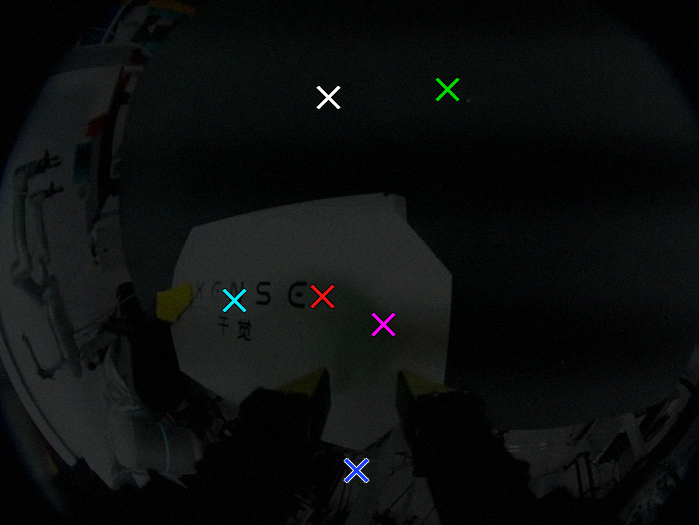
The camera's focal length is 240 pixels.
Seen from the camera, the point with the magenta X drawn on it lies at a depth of 0.12 metres.
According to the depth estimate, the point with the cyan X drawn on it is 0.17 metres from the camera.
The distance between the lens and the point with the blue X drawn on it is 1.02 metres.
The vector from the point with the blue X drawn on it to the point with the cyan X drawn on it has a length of 1.48 metres.
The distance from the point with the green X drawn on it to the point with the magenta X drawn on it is 0.16 metres.
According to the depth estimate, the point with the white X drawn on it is 0.16 metres from the camera.
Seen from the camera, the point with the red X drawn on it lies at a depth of 0.13 metres.
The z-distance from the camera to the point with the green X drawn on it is 0.13 metres.
